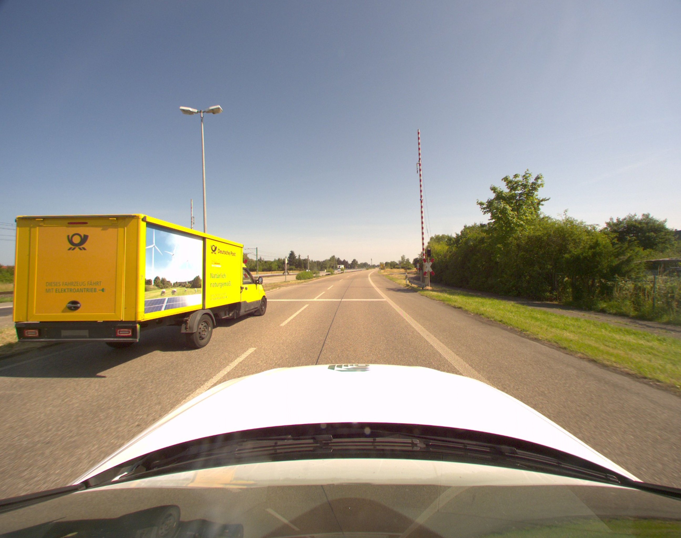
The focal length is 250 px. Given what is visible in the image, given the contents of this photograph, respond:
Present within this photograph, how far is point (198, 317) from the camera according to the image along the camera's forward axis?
5.56 meters

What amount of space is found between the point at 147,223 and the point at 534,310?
12083 millimetres

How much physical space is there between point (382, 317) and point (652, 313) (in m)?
9.19

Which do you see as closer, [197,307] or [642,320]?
[197,307]

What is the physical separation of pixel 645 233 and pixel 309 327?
5745cm

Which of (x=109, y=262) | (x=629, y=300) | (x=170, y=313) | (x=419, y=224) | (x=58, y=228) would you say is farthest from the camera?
(x=419, y=224)

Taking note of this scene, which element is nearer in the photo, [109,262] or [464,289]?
[109,262]

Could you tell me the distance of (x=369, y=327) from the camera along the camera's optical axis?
259 inches

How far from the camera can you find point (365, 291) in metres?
16.4

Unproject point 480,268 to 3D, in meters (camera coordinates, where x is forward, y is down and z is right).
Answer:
(20.13, 0.08, 10.65)

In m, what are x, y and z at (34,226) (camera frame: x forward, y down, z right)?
(2.52, -0.40, -3.08)

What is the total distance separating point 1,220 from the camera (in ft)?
8.24

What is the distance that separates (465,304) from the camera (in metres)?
10.1

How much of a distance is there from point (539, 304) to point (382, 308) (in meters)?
8.11

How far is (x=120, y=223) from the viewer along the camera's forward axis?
3.27 m

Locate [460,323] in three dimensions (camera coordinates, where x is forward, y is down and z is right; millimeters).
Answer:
(6984, 1510, 3162)

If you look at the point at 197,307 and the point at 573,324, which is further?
the point at 573,324

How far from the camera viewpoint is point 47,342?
2.49 meters

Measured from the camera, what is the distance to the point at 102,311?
119 inches

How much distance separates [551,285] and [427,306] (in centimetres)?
825

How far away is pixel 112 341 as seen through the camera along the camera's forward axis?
3.52 meters

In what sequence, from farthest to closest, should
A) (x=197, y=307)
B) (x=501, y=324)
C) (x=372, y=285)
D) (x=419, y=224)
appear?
(x=372, y=285) > (x=419, y=224) > (x=501, y=324) > (x=197, y=307)

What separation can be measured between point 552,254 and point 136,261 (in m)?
17.5
